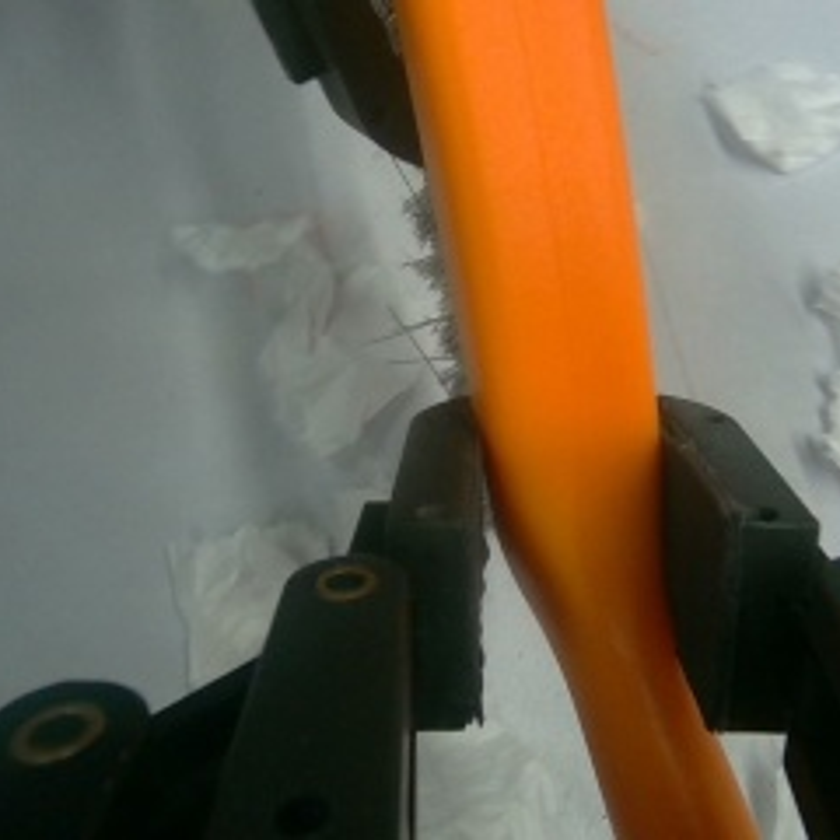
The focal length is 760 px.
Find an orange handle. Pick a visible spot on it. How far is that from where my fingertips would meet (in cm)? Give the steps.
Where the fingertips would meet: pixel (559, 463), depth ≈ 11.2 cm
Orange handle: pixel (502, 57), depth ≈ 7.9 cm
Forward = object depth − fingertip depth = 7.9 − 11.2 = -3.3 cm
Right of the fingertips ≈ -0.8 cm
Down from the fingertips ≈ -4.4 cm
Distance = √(forward² + right² + down²) = √((-3.3)² + (-0.8)² + (-4.4)²) = 5.6 cm
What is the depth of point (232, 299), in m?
0.199
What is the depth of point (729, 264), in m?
0.227
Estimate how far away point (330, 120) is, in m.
0.221
